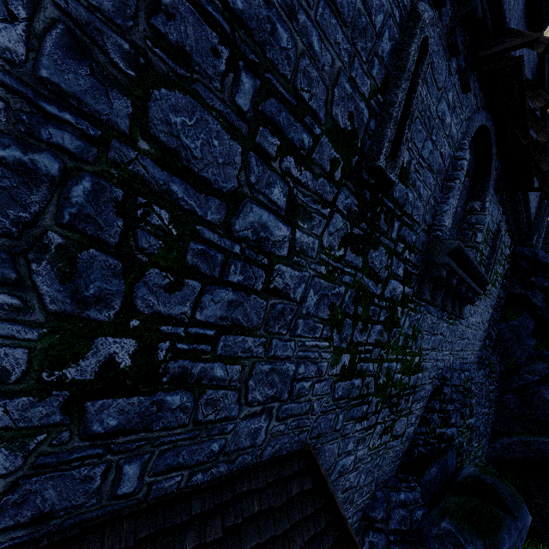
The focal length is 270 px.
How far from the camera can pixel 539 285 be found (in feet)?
45.3

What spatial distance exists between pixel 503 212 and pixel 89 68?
13128 mm

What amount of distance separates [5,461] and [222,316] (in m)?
1.76

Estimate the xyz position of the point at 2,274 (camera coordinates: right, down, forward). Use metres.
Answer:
(-1.63, 0.00, 1.64)

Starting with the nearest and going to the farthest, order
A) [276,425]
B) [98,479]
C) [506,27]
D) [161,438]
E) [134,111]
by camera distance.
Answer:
1. [134,111]
2. [98,479]
3. [161,438]
4. [276,425]
5. [506,27]

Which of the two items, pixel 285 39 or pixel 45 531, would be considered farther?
pixel 285 39

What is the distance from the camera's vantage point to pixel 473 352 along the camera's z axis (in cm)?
1168

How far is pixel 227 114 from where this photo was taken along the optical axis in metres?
2.40

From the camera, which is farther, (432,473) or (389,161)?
(432,473)

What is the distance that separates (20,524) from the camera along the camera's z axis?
1.93 metres

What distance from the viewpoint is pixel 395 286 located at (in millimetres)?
5344

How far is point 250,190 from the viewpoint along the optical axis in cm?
271

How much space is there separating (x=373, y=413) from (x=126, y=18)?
22.2ft

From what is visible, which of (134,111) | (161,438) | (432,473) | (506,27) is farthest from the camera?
(432,473)

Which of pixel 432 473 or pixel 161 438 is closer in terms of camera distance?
pixel 161 438

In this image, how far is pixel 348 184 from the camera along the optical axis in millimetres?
3742

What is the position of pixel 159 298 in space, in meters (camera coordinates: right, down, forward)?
(-0.96, 0.20, 2.30)

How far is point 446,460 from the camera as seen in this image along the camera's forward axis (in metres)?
8.43

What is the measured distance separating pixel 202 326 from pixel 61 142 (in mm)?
1727

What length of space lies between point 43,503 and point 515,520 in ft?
34.6

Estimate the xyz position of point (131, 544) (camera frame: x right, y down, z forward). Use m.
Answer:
(-1.23, 2.33, 2.37)

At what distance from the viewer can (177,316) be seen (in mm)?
2432

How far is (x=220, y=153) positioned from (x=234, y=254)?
0.92 meters
